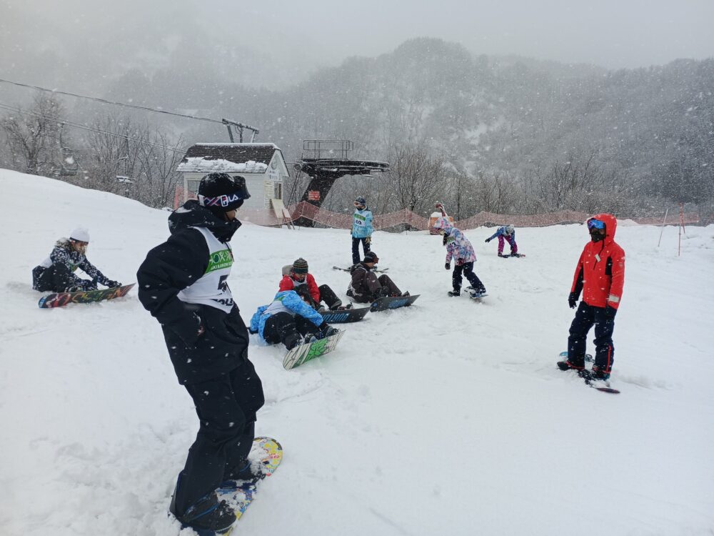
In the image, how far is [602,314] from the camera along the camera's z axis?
443 centimetres

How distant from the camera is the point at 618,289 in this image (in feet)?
14.0

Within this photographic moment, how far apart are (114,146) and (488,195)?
3955cm

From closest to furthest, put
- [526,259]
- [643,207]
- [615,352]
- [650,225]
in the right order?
[615,352] < [526,259] < [650,225] < [643,207]

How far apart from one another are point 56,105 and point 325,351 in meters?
44.2

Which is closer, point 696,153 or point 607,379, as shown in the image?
point 607,379

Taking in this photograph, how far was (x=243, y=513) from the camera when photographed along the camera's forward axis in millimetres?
2395

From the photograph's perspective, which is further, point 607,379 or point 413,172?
point 413,172

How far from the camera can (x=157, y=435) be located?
10.1ft

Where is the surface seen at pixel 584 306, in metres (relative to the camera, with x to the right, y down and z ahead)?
(2.70, 0.45, 4.64)

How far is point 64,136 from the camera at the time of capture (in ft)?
133

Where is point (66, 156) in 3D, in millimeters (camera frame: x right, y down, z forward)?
(-24465, -9336, 32844)

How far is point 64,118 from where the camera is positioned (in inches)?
1655

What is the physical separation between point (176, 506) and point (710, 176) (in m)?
74.8

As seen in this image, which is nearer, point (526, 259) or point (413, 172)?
point (526, 259)

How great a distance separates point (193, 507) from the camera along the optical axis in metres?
2.19

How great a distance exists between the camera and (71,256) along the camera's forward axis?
20.3 feet

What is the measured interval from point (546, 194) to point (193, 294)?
45764 mm

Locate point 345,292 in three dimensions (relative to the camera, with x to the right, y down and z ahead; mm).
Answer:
(-237, 527, 8359)

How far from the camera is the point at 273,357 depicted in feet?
15.9

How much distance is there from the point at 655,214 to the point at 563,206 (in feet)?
38.3

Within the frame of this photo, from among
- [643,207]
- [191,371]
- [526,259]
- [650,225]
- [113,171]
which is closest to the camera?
[191,371]

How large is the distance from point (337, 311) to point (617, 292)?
3.77m
